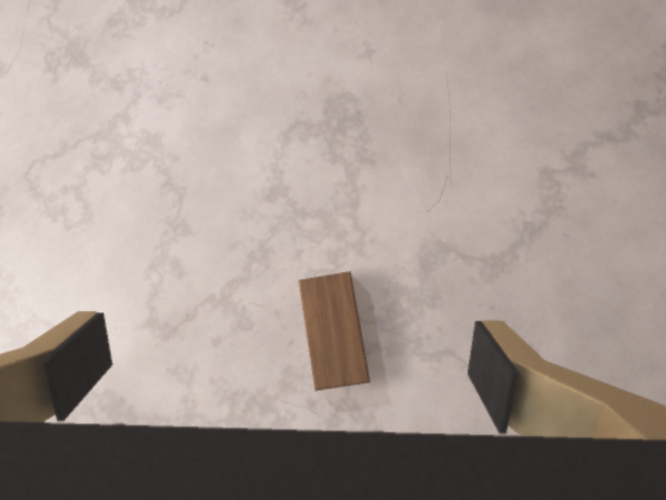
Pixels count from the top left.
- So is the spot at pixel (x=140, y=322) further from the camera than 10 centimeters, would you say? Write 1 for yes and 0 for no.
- 1
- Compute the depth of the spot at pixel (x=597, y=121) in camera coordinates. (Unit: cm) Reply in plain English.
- 28.1 centimeters or so.
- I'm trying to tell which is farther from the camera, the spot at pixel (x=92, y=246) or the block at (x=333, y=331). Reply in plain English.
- The spot at pixel (x=92, y=246), by depth.
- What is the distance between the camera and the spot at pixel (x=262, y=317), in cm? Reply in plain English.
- Close to 27.2 centimeters.
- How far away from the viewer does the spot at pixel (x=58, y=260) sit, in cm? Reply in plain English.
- I'd estimate 29.1 centimeters.
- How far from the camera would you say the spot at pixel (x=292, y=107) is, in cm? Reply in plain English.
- Depth: 29.9 centimeters.
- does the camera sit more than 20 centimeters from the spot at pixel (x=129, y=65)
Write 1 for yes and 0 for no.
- 1
